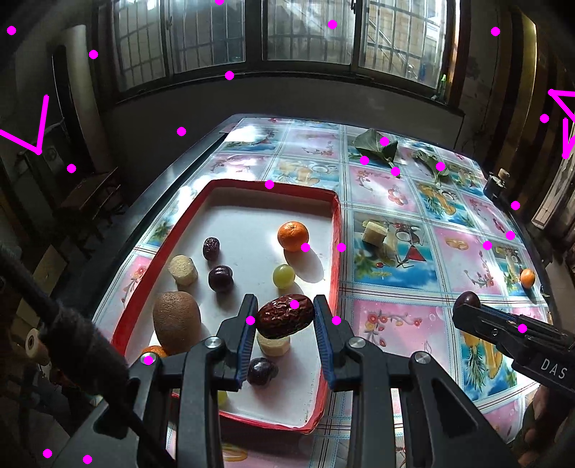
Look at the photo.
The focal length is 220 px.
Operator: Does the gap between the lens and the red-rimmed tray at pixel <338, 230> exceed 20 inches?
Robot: no
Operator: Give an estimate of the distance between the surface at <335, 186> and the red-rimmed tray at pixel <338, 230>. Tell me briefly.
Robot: 5.5 inches or so.
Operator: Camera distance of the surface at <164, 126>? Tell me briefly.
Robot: 48.6 inches.
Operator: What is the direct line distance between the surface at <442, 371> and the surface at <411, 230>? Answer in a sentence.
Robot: My estimate is 11.4 inches.
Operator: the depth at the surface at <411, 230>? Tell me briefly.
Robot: Around 11.9 inches.
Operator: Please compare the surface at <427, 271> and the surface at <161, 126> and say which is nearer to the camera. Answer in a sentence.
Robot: The surface at <427, 271> is closest.
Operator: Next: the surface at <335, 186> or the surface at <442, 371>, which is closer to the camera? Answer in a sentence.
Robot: The surface at <442, 371> is nearer.
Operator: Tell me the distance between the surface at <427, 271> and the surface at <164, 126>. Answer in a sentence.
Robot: The distance is about 66.0 inches.
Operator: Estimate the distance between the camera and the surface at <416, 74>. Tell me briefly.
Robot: Looks like 38.1 inches.
